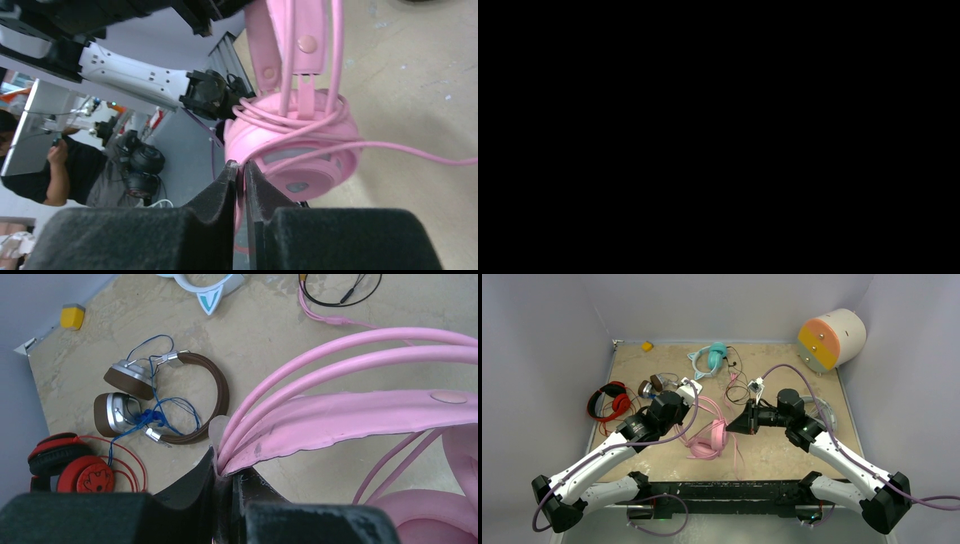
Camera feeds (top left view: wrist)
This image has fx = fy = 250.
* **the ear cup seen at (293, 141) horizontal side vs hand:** Right.
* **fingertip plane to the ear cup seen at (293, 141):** 17 millimeters.
